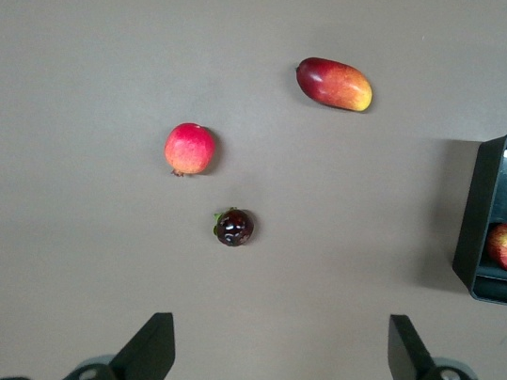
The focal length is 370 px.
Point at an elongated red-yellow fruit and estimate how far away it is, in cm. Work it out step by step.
Location: (334, 84)
Edges: (296, 75), (373, 94)
Apparent size = sqrt((373 - 296)^2 + (94 - 75)^2) = 79 px
Real size ≈ 12.0 cm
Distance = focal length * real size / apparent size = 370 * 12.0 / 79 = 56.2 cm
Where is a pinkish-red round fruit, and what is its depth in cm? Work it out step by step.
Location: (189, 149)
Edges: (177, 173), (201, 126)
Apparent size = sqrt((201 - 177)^2 + (173 - 126)^2) = 53 px
Real size ≈ 8.1 cm
Distance = focal length * real size / apparent size = 370 * 8.1 / 53 = 56.5 cm
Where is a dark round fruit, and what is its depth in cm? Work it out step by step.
Location: (233, 228)
Edges: (217, 218), (250, 235)
Apparent size = sqrt((250 - 217)^2 + (235 - 218)^2) = 37 px
Real size ≈ 5.9 cm
Distance = focal length * real size / apparent size = 370 * 5.9 / 37 = 59.0 cm
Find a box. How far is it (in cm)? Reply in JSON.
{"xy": [475, 230], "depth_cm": 54.3}
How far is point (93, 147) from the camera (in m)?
0.621
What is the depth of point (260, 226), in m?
0.624
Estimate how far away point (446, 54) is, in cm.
57.6
